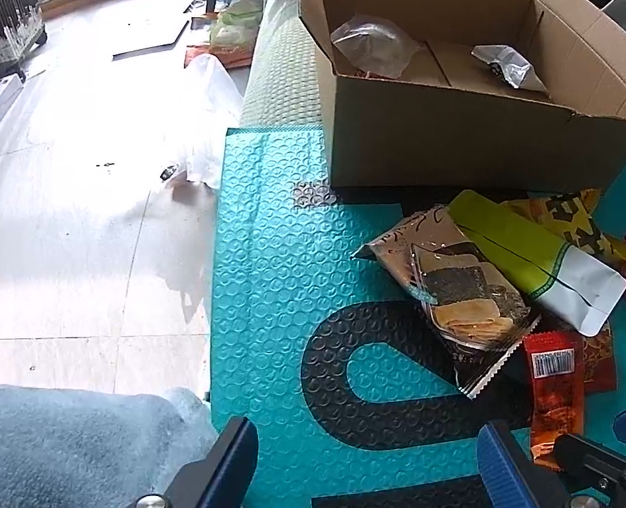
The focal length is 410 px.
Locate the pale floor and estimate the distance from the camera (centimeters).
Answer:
(67,242), 76.9 centimeters

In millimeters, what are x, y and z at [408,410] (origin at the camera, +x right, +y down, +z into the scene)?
(48, 80, 193)

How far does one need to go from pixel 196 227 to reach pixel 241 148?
0.51 meters

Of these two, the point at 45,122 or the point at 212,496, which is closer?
the point at 212,496

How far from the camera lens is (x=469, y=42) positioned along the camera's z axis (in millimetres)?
395

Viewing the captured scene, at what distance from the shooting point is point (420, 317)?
0.22 m

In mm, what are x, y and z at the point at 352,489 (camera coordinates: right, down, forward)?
(17, 113, 173)

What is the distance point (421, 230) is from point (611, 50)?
252mm

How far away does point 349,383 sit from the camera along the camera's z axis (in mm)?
201

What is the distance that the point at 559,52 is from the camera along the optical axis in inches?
12.44

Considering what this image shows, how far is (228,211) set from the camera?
0.27 m

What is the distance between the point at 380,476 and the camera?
0.576ft

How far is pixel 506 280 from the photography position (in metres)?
0.21

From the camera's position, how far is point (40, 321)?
2.208ft

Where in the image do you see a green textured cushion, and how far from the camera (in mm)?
[276,69], 389 mm

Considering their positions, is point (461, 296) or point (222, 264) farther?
point (222, 264)

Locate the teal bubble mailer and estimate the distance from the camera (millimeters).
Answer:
(266,282), 237 millimeters

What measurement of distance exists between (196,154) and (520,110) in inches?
19.73

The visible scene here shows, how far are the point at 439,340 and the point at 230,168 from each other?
0.18m

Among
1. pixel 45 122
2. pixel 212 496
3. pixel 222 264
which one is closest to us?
pixel 212 496
